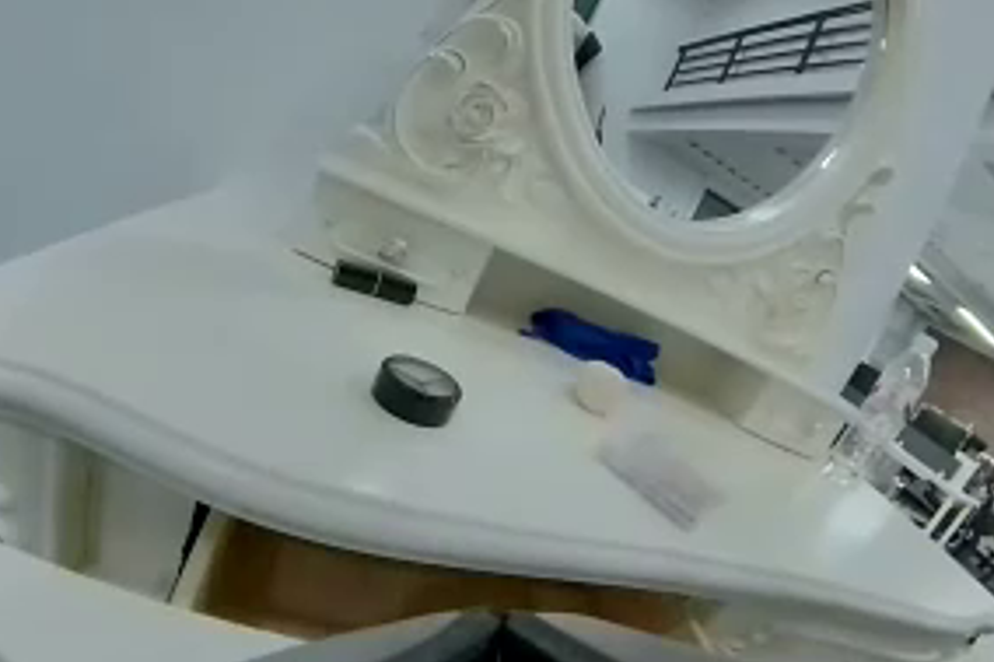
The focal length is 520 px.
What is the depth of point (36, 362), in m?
0.18
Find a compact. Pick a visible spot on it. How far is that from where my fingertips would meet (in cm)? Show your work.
Where the fingertips would meet: at (529, 596), depth ≈ 11.0 cm
Compact: at (421, 387), depth ≈ 28.6 cm
Forward = object depth - fingertip depth = 28.6 - 11.0 = 17.6 cm
Right of the fingertips ≈ -4.7 cm
Down from the fingertips ≈ -3.5 cm
Distance = sqrt(forward^2 + right^2 + down^2) = sqrt(17.6^2 + (-4.7)^2 + (-3.5)^2) = 18.5 cm
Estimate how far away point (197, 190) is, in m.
0.56
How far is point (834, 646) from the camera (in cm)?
35.8
